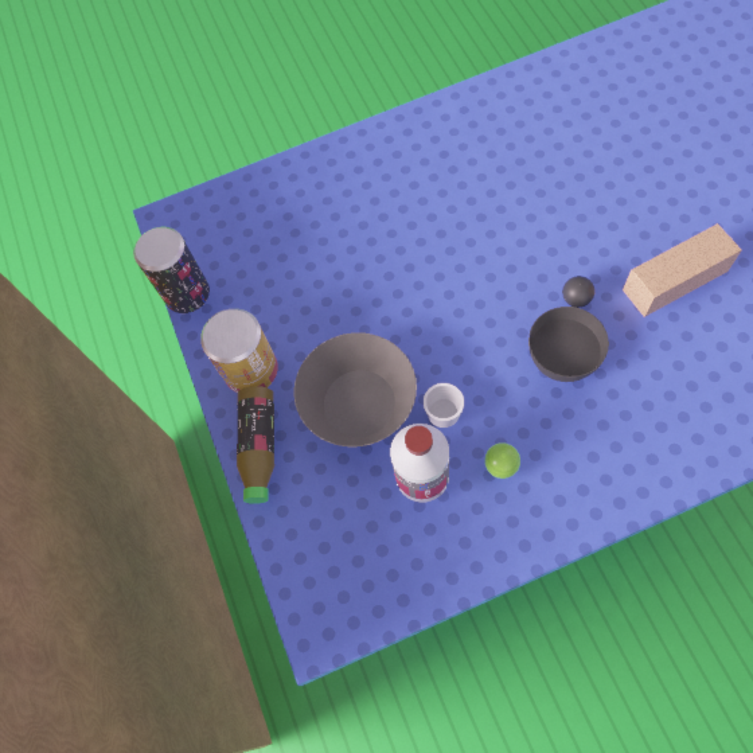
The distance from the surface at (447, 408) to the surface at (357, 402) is 12cm.
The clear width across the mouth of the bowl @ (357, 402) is 15cm.
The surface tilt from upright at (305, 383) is 29 deg.
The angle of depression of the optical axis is 66 deg.
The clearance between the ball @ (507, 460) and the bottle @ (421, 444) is 4cm.
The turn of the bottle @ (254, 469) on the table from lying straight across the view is 86 deg.
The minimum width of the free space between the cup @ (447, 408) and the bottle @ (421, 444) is 3cm.
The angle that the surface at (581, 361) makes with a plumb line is 90 deg.
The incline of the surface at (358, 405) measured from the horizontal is 0 deg.
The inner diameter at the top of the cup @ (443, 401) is 4cm.
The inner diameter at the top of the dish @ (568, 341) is 10cm.
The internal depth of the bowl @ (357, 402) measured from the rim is 5cm.
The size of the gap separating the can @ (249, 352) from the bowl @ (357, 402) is 4cm.
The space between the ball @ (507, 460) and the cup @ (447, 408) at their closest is 5cm.
